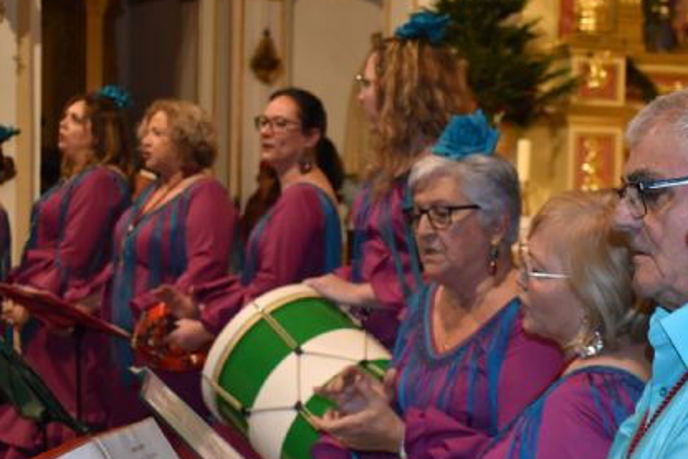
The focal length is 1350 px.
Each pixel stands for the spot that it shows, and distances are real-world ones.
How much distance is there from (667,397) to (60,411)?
2434 millimetres

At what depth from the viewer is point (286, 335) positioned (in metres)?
3.61

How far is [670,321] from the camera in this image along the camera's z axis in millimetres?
1919

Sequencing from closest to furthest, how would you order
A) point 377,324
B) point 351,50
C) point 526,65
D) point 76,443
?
point 76,443, point 377,324, point 526,65, point 351,50

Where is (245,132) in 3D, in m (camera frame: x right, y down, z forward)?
(-0.91, -0.90, 12.65)

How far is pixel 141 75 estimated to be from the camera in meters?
14.1

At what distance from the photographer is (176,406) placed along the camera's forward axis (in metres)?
2.68

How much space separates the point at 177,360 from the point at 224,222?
2.50 feet

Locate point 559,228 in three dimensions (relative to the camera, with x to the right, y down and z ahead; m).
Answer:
(0.42, 0.00, 2.60)

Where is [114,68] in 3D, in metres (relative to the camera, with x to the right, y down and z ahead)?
(-2.35, -1.66, 14.09)

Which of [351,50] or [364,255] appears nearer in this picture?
[364,255]

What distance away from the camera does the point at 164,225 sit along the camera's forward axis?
5313mm

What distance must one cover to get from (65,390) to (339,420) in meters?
3.10

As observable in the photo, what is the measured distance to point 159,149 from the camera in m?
5.48

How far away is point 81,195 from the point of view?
598 centimetres

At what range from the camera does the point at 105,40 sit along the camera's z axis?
13800 millimetres

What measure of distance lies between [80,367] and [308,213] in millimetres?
1173

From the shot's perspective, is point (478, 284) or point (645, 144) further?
point (478, 284)

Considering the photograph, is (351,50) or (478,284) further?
(351,50)

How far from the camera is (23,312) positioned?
19.3 feet

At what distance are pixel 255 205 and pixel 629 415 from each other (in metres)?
8.51

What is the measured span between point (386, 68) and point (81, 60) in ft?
31.5

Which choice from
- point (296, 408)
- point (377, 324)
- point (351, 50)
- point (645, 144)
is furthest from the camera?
point (351, 50)
